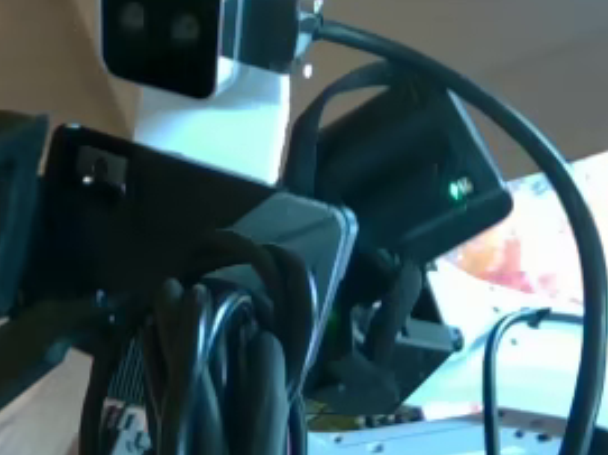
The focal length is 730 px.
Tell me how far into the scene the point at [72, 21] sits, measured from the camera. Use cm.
approx. 86.9 cm
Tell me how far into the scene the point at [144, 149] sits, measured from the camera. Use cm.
approx. 22.0 cm
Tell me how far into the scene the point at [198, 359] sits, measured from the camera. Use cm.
approx. 8.5 cm
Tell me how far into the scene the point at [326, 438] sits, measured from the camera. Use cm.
approx. 48.3 cm
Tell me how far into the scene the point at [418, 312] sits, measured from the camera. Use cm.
approx. 35.7 cm
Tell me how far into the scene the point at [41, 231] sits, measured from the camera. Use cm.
approx. 23.1 cm
